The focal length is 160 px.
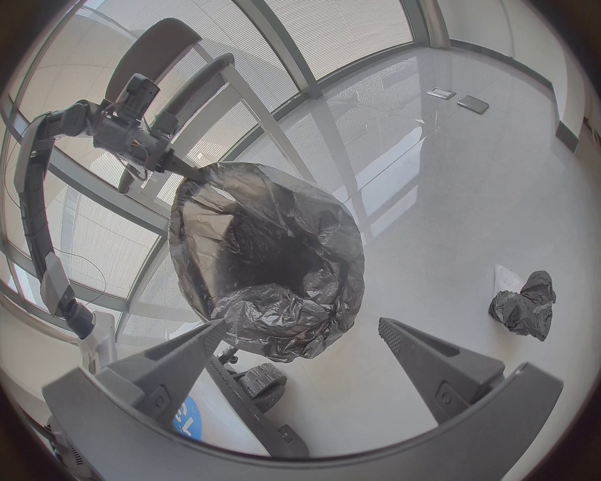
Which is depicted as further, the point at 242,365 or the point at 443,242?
the point at 242,365

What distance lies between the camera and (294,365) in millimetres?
355

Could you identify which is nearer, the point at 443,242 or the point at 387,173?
the point at 443,242

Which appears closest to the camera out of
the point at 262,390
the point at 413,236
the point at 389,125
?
the point at 262,390

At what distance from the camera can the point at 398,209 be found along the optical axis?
381 millimetres

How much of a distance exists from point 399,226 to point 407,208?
0.057m

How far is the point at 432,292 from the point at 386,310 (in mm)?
108

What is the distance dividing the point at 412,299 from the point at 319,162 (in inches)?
22.16

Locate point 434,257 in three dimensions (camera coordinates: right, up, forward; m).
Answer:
(0.300, -0.035, 0.297)

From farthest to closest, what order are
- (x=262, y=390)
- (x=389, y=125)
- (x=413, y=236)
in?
(x=389, y=125)
(x=413, y=236)
(x=262, y=390)

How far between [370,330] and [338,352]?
0.089 m

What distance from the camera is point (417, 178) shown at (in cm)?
38.1

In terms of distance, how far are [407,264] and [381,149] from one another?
0.409 metres

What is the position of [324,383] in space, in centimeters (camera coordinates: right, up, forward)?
(5.9, -33.2, 30.3)

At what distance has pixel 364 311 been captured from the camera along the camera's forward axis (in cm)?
33.5

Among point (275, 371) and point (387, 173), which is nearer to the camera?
point (275, 371)

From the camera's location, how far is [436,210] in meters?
0.326

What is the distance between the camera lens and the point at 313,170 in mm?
607

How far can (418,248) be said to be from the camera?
32.2cm

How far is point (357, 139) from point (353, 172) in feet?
0.610

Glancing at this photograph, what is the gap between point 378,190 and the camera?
43.2cm

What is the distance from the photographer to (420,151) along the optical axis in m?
0.403

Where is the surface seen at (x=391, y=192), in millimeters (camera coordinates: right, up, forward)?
(258, 139, 408)
